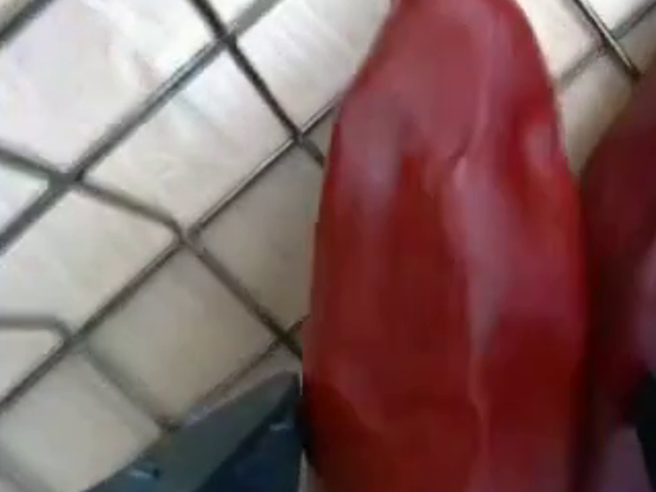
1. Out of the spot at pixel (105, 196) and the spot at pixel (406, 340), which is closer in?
Going with the spot at pixel (406, 340).
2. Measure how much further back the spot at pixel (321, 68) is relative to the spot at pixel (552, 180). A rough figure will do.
29 mm.
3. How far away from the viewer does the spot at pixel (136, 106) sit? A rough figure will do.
Approximately 131 mm.
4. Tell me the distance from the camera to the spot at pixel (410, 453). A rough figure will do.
99 mm, roughly.
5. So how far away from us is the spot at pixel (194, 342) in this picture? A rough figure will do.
It's 134 mm away.
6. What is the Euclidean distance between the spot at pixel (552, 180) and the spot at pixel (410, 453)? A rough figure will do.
I get 48 mm.
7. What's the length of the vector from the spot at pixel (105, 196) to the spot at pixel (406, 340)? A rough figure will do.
About 67 mm, straight-line.
